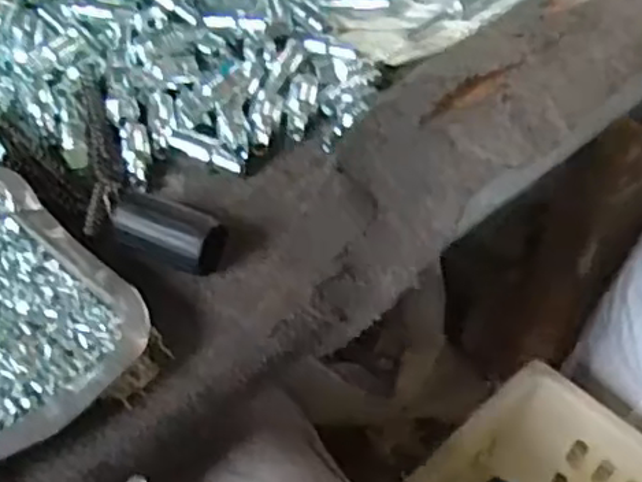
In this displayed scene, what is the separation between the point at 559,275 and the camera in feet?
3.043

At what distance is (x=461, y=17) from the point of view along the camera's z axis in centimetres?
65.5

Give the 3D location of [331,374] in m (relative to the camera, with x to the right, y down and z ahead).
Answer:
(0.011, 0.149, 0.895)

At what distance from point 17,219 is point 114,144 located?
9.0cm

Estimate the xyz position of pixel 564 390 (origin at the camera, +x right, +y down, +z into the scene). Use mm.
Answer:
(217, 136, 753)

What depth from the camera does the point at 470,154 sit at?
498 mm

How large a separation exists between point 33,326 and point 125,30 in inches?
10.06

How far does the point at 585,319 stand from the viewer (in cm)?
91.4

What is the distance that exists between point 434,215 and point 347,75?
0.140m

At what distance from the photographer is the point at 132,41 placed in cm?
57.6

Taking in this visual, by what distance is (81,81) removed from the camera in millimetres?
546

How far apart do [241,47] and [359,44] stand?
3.95 inches

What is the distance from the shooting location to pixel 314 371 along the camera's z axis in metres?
0.878

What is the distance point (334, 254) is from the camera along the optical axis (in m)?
0.481

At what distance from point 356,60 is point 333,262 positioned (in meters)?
0.187

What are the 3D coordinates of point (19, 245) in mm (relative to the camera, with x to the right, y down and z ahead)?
(-176, 3, 453)

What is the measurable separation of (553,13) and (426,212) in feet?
0.656

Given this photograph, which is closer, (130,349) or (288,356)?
(130,349)

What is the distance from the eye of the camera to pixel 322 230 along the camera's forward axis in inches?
19.40
